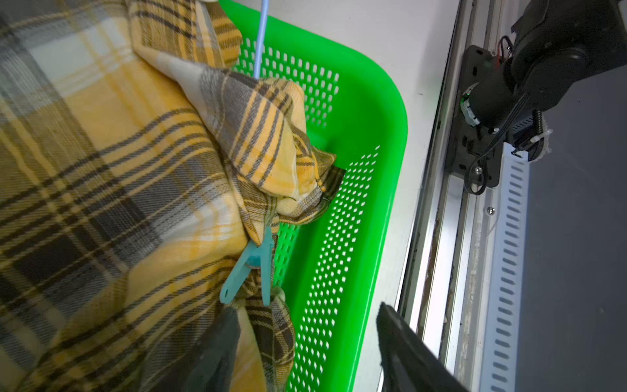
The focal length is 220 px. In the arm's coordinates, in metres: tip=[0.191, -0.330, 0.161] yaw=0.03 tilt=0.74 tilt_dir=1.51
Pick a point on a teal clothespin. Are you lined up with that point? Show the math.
Teal clothespin: pixel (255, 257)
Spot straight below the gripper: (298, 281)
Offset right in the image ≈ -0.031 m
Offset up in the image ≈ 0.024 m
Image right, in the arm's axes = (cos(yaw), sin(yaw)) = (cos(0.03), sin(0.03)) = (1.000, 0.030)
Image up, in the arm's axes = (-sin(yaw), cos(yaw)) = (-0.030, 1.000)
Move = offset right * image right + offset up * image up = -0.031 * (1.000, 0.030) + 0.024 * (-0.030, 1.000) = (-0.032, 0.023) m
Target = tip + move = (0.191, -0.330) + (-0.032, 0.023) = (0.159, -0.307) m
Distance to move = sqrt((-0.032)^2 + 0.023^2) = 0.039 m
Lined up (within 0.02 m)? 0.039 >= 0.02, so no
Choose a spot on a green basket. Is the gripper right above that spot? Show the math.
Green basket: pixel (353, 102)
Spot straight below the gripper: (298, 281)
Offset right in the image ≈ 0.049 m
Offset up in the image ≈ 0.157 m
Image right, in the arm's axes = (cos(yaw), sin(yaw)) = (cos(0.03), sin(0.03)) = (1.000, 0.030)
Image up, in the arm's axes = (-sin(yaw), cos(yaw)) = (-0.030, 1.000)
Move = offset right * image right + offset up * image up = 0.049 * (1.000, 0.030) + 0.157 * (-0.030, 1.000) = (0.044, 0.158) m
Target = tip + move = (0.191, -0.330) + (0.044, 0.158) = (0.235, -0.172) m
Distance to move = sqrt(0.044^2 + 0.158^2) = 0.164 m
Lined up (within 0.02 m)? 0.164 >= 0.02, so no
